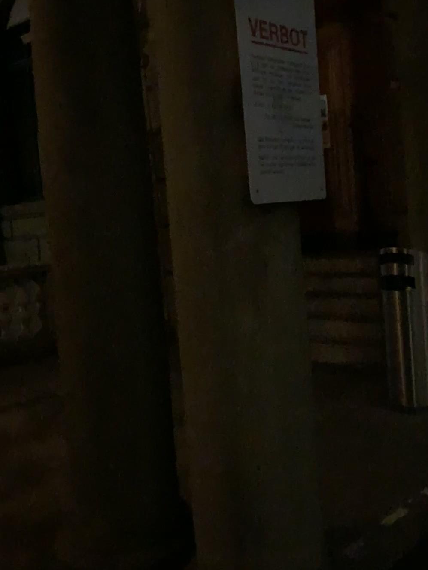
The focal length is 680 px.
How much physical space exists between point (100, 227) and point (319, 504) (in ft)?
3.94

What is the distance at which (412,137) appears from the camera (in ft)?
15.3

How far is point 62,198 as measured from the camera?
2.47 m

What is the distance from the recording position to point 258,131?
6.31ft

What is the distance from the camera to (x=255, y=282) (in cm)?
202

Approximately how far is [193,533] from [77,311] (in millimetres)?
856

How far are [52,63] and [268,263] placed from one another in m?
1.11

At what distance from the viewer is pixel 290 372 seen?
6.82ft

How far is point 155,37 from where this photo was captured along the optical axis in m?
2.03

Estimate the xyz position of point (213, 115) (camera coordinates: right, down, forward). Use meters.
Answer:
(0.00, -0.50, 1.97)

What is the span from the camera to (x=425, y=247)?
476 cm

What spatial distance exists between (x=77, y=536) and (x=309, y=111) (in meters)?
1.77

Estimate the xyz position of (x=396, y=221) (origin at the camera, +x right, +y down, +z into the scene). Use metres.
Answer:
(1.27, -0.44, 4.75)

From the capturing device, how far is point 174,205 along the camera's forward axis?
6.90ft

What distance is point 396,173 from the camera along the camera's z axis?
4.73 m

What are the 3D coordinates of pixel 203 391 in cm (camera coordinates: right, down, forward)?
(-3, 32, 209)

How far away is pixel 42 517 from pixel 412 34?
12.4ft

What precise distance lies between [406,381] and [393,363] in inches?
5.7
